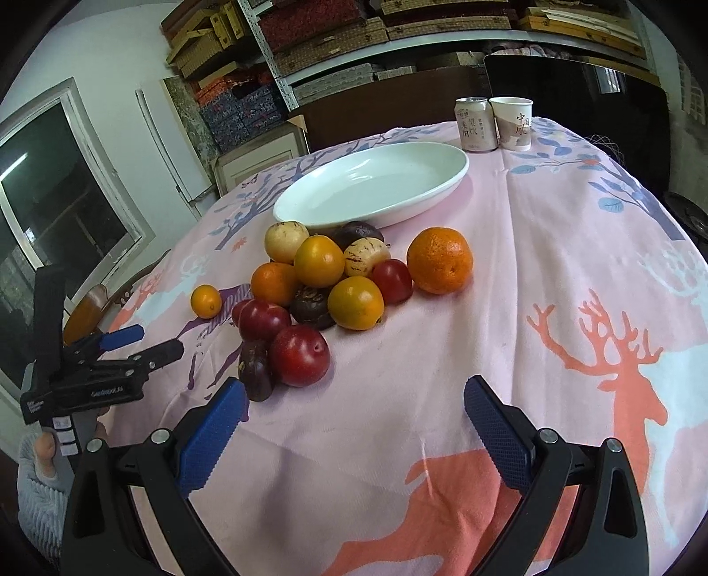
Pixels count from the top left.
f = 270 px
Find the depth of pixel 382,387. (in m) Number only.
0.16
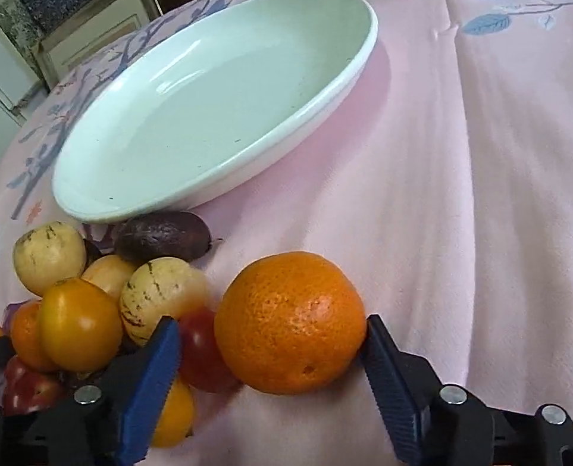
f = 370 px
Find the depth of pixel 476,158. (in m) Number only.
0.14
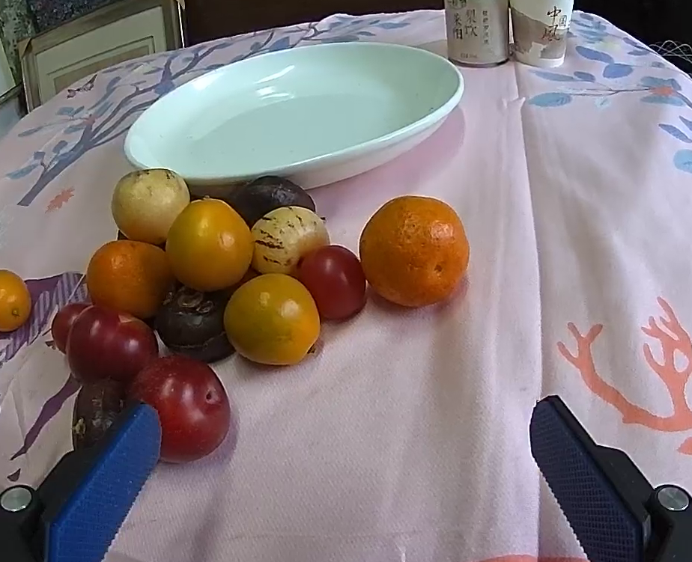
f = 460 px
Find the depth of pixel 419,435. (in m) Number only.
0.16
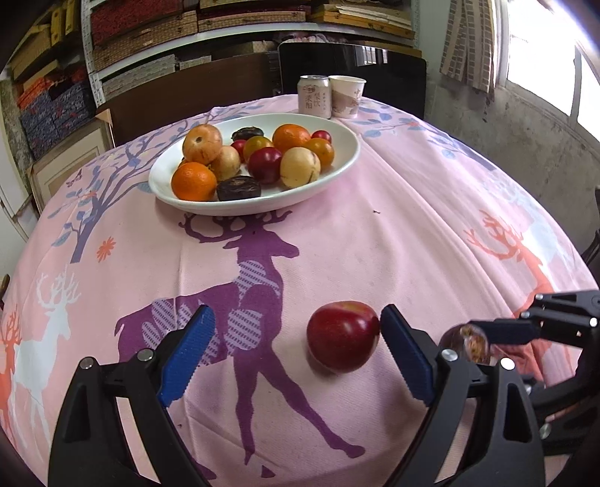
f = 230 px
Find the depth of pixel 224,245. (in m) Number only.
0.19
